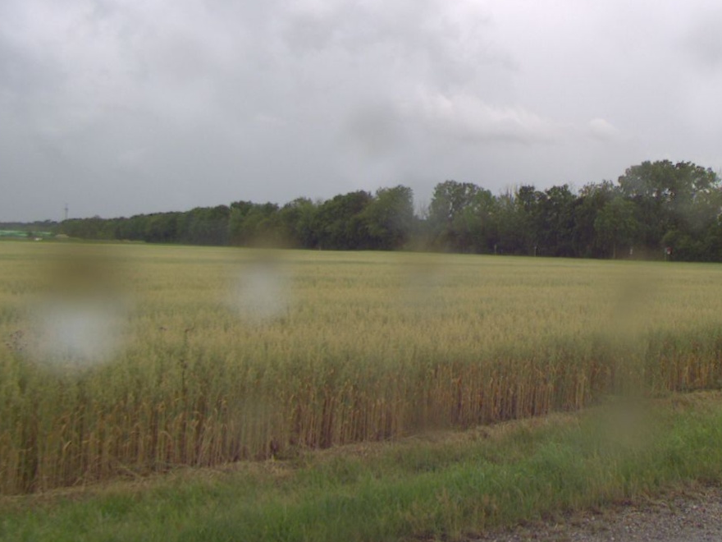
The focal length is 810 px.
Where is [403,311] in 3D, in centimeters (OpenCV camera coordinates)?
(63, 57, 1185)

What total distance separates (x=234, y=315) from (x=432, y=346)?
2.90 metres

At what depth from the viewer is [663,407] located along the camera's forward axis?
894 centimetres

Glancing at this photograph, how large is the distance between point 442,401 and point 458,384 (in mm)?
392

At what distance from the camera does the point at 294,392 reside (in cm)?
778

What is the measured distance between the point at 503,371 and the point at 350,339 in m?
1.89

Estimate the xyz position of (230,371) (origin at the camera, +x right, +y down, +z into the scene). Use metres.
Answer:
(-1.14, 0.87, 7.52)

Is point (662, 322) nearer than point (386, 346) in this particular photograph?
No

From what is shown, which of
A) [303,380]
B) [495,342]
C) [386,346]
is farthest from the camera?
[495,342]

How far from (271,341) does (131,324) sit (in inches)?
66.6

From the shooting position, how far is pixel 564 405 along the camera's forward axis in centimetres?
951

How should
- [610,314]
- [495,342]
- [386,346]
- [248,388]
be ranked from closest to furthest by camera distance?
[248,388], [386,346], [495,342], [610,314]

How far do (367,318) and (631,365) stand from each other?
3535mm

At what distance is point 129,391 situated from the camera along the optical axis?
7090 millimetres

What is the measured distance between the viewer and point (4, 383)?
6.51 meters

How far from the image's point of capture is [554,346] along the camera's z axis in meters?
9.52

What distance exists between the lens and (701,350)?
36.6ft

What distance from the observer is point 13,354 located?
7151mm

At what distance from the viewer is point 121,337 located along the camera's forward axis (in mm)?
8075

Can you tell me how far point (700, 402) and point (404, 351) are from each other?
363 cm

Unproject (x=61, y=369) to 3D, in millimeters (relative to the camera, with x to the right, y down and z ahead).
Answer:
(-2295, 733, 6679)

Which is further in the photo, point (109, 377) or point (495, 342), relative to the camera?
point (495, 342)

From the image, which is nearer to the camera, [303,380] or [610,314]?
[303,380]
